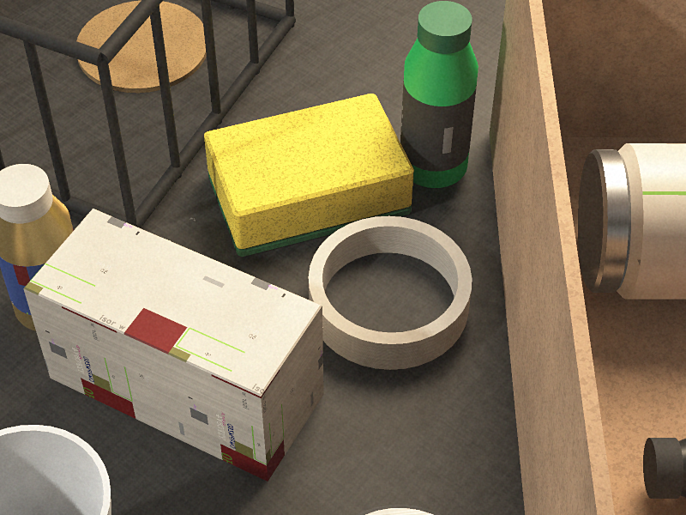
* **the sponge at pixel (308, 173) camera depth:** 0.766 m
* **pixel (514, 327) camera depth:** 0.712 m
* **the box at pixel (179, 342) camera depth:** 0.638 m
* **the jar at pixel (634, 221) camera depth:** 0.695 m
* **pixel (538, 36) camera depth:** 0.646 m
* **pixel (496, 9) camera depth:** 0.919 m
